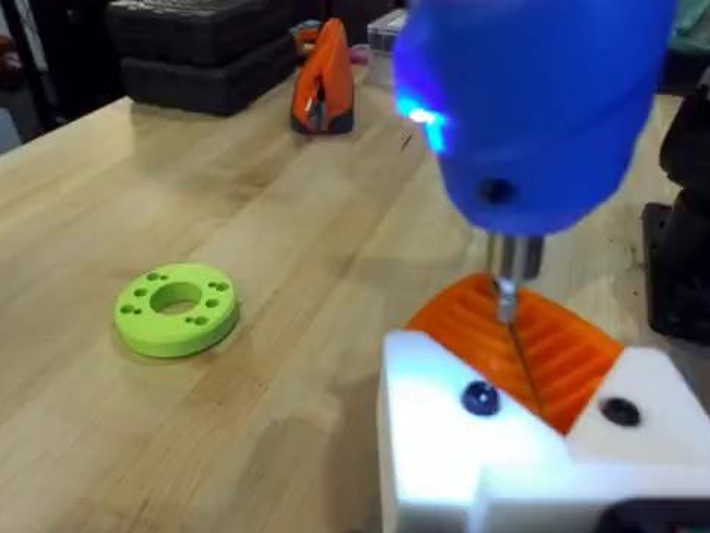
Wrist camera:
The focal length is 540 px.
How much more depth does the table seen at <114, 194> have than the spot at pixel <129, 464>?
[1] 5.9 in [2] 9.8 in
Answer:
2
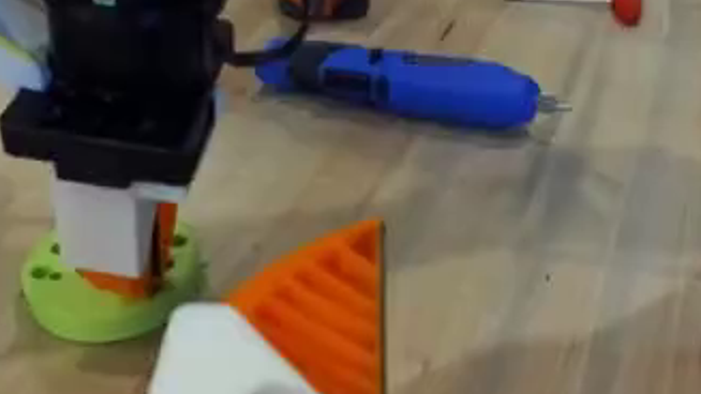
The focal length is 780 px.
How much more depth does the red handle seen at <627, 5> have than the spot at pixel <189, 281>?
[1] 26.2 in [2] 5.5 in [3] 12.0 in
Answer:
3
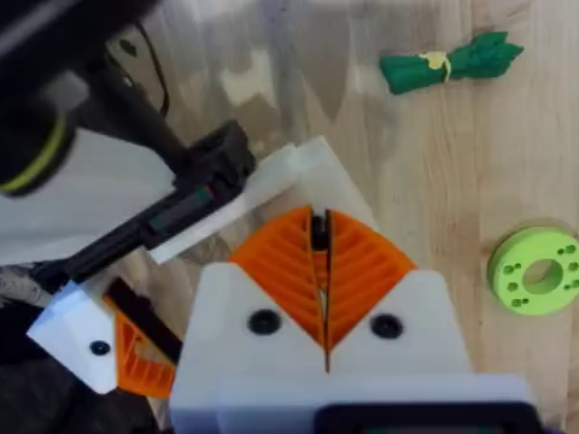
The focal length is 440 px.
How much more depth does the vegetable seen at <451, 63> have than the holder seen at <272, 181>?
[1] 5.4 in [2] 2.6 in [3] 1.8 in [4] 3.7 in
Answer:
1
